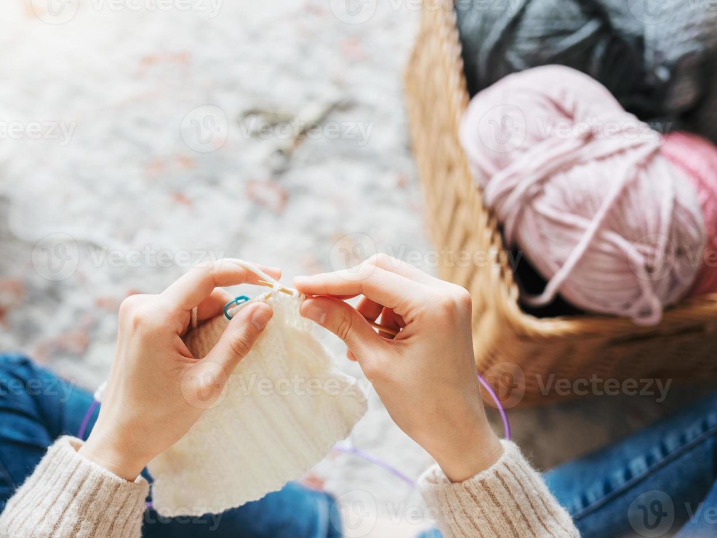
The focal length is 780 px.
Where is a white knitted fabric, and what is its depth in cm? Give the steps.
Pixel: (258, 419)
Edge pixels: (173, 515), (322, 346)
Size in the image = sqrt((322 - 173)^2 + (515 - 346)^2) = 225 px
Actual size ≈ 10.4 cm
Depth = focal length * actual size / size in the image = 780 * 10.4 / 225 = 36.1 cm
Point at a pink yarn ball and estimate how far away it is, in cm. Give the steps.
Pixel: (583, 193)
Edge pixels: (496, 83), (674, 302)
Size in the image = sqrt((674 - 496)^2 + (302 - 83)^2) = 282 px
Actual size ≈ 15.2 cm
Depth = focal length * actual size / size in the image = 780 * 15.2 / 282 = 42.0 cm
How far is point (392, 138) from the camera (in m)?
0.604
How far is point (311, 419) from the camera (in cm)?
36.4
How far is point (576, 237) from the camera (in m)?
0.418
